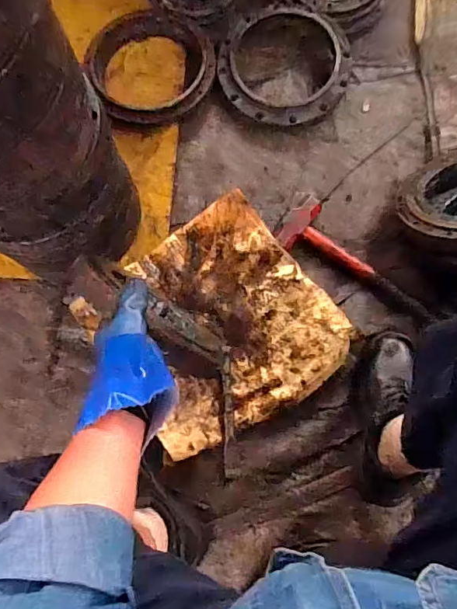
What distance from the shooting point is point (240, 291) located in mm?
742

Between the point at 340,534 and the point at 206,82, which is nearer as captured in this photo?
the point at 340,534

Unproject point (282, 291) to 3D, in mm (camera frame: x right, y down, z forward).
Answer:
(87, -20, 719)

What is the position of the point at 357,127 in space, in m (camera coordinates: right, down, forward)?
(0.238, -0.326, 0.827)

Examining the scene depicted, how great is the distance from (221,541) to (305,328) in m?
0.358

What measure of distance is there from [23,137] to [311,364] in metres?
0.503

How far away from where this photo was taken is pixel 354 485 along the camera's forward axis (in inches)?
27.69

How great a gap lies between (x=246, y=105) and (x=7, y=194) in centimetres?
48.7

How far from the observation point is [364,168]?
808 mm

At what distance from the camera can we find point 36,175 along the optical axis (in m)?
0.498

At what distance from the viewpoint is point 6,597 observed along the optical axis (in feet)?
0.878

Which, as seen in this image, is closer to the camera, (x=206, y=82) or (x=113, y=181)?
(x=113, y=181)

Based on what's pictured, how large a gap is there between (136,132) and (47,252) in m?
0.319

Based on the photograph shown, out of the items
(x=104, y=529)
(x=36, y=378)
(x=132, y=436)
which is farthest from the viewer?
(x=36, y=378)

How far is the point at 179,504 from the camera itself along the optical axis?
69.9 cm

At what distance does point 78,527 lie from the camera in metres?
0.303

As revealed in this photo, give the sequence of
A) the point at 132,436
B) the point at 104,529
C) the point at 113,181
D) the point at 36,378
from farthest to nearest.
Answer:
1. the point at 36,378
2. the point at 113,181
3. the point at 132,436
4. the point at 104,529

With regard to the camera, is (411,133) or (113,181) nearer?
(113,181)

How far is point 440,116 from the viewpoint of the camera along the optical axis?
819 mm

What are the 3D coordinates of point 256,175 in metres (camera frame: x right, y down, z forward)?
(0.051, -0.234, 0.812)

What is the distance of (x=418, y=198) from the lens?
735mm

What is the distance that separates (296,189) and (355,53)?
0.324 meters

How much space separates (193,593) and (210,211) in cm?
54.9
